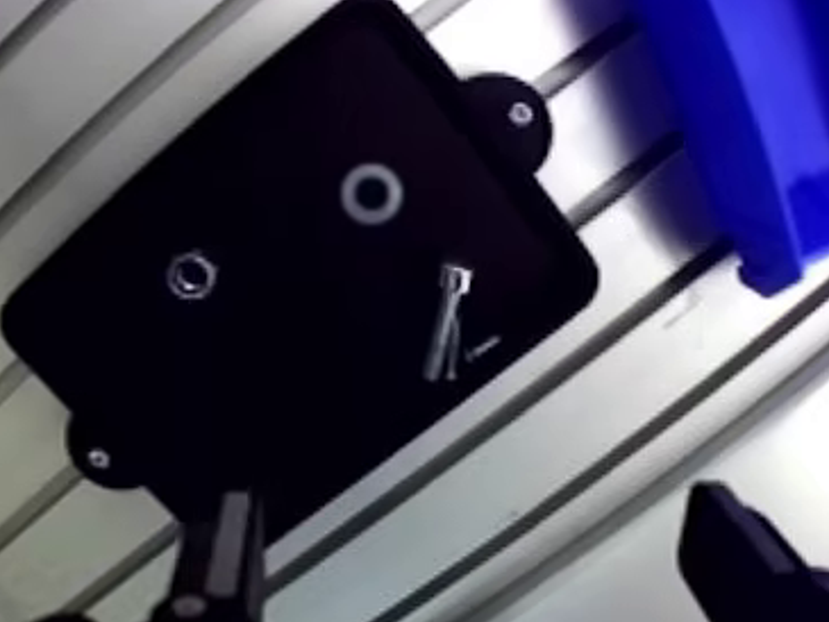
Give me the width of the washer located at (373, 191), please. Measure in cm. approximately 2.3 cm
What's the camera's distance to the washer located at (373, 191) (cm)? approximately 32.6 cm
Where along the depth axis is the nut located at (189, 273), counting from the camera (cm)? approximately 33.3 cm
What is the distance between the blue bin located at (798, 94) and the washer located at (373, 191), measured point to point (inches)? approximately 7.5 in
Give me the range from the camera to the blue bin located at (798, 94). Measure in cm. approximately 31.2 cm
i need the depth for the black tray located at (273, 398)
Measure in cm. approximately 35.3 cm
